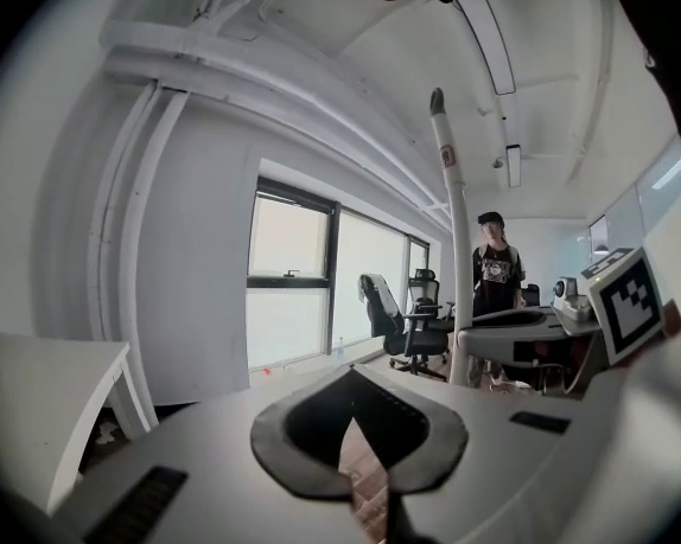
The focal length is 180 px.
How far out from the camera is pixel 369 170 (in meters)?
1.56

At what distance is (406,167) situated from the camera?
151.0cm

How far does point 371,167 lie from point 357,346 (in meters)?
1.98

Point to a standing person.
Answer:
[492,279]

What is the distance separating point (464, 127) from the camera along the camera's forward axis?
143.5 centimetres

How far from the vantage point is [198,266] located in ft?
2.88

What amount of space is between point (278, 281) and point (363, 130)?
136.7 cm

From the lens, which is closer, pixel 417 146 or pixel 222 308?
pixel 222 308

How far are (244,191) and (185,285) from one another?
0.67 m

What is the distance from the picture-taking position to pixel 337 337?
1.97 meters

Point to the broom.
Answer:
(456,205)

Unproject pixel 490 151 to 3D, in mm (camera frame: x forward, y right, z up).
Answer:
(1654, 1944, 1602)

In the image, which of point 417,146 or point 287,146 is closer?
point 287,146

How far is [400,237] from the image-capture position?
9.192 feet

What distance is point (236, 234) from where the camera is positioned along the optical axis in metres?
1.02

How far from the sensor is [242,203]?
1026 mm

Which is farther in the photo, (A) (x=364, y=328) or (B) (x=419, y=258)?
(B) (x=419, y=258)

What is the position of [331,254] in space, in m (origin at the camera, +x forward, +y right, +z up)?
(1.828, -0.091, 0.182)

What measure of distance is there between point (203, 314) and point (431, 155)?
2784 millimetres
